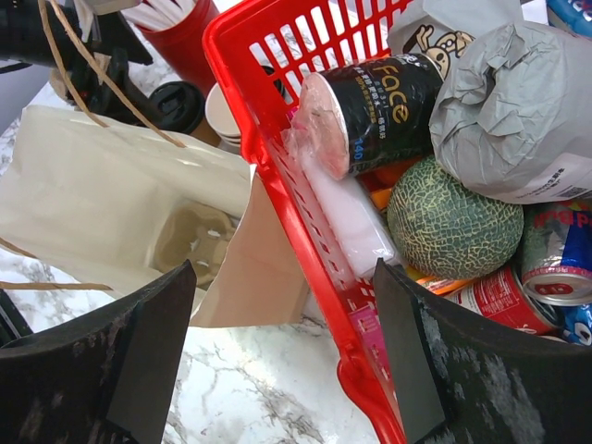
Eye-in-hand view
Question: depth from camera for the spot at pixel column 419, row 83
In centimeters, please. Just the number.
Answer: 30.6

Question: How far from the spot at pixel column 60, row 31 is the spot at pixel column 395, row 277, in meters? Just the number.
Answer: 0.361

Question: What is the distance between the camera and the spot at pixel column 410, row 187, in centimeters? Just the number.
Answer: 31.7

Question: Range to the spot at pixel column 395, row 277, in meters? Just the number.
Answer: 0.122

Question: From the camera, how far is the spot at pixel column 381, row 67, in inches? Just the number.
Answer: 12.3

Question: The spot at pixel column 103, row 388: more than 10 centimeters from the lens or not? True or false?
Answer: false

